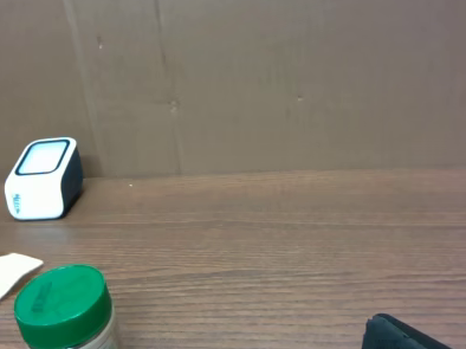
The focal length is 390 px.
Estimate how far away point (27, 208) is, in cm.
56.1
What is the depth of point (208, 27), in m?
0.548
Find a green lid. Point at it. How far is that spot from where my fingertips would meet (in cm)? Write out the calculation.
Where the fingertips would meet: pixel (180, 332), depth ≈ 9.5 cm
Green lid: pixel (62, 305), depth ≈ 26.3 cm
Ahead = object depth − fingertip depth = 26.3 − 9.5 = 16.8 cm
Right of the fingertips ≈ -8.1 cm
Down from the fingertips ≈ 4.4 cm
Total distance = √(ahead² + right² + down²) = √(16.8² + (-8.1)² + 4.4²) = 19.2 cm
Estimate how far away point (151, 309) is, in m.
0.370
